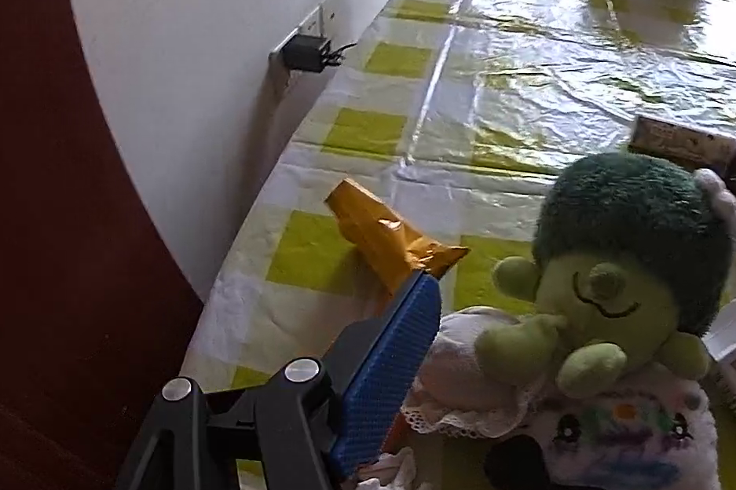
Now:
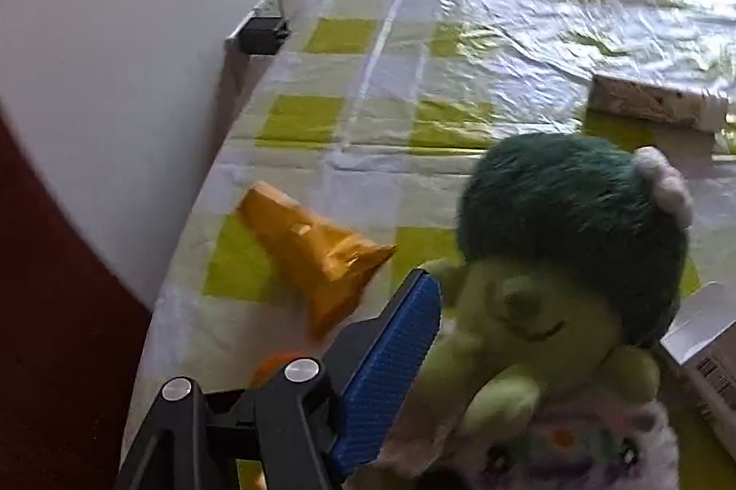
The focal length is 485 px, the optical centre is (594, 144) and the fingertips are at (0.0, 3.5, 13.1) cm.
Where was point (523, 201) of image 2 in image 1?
[607, 204]
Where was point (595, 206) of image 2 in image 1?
[669, 209]
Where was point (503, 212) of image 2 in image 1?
[589, 213]
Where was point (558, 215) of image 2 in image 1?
[638, 216]
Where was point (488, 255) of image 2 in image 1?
[573, 249]
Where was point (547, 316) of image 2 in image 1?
[624, 299]
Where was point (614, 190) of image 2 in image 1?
[683, 198]
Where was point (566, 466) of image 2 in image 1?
[628, 434]
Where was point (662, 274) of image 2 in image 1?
[714, 272]
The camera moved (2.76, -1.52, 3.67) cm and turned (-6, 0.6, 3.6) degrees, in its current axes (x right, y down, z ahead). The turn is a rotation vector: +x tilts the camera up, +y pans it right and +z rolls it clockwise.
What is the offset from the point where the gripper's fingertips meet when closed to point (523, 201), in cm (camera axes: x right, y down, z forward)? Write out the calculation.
In image 1: (607, 204)
Lens distortion: small
With the camera's turn undone = (607, 204) rotated by (6, -0.6, -3.6) degrees = (604, 152)
Parallax in x = 604 - 523 = 81 px
Pixels from centre = 604 - 594 = 10 px
Depth = (focal length · move right - pixels from centre · move ahead) / parallax = (485 · 2.76 - 10 · 3.67) / 81 = (1338.6 - 36.7) / 81 = 1301.9 / 81 = 16.1 cm
Right of the camera = (x - centre x) · depth / focal length = (523 - 594) · 16.1 / 485 = -2.4 cm
Down from the camera = (y - centre y) · depth / focal length = (201 - 144) · 16.1 / 485 = 1.9 cm
From the fingertips = (right, down, depth) - fingertips = (-2.4, 1.9, 16.1) - (0.0, 3.5, 13.1) = (-2.4, -1.6, 3.0) cm
Between the fingers? no
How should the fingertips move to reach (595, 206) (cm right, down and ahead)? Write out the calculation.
In image 1: (669, 209)
Lens distortion: small
With the camera's turn undone = (669, 209) rotated by (6, -0.6, -3.6) degrees = (666, 153)
Parallax in x = 666 - 595 = 71 px
Pixels from centre = 666 - 594 = 72 px
Depth = (focal length · move right - pixels from centre · move ahead) / parallax = (485 · 2.76 - 72 · 3.67) / 71 = (1338.6 - 264.24) / 71 = 1074.36 / 71 = 15.1 cm
Right of the camera = (x - centre x) · depth / focal length = (595 - 594) · 15.1 / 485 = 0.0 cm
Down from the camera = (y - centre y) · depth / focal length = (206 - 144) · 15.1 / 485 = 1.9 cm
From the fingertips = (right, down, depth) - fingertips = (0.0, 1.9, 15.1) - (0.0, 3.5, 13.1) = (0.0, -1.6, 2.0) cm
Between the fingers? no
